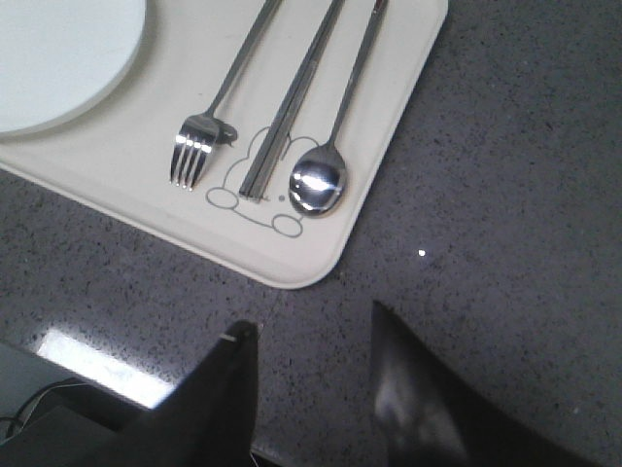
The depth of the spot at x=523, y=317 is 29.5 centimeters.
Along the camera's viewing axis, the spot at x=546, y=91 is 34.6 centimeters out.
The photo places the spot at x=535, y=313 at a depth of 29.6 centimeters.
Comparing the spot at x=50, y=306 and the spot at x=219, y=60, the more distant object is the spot at x=219, y=60.
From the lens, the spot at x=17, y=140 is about 32.3 centimeters away.
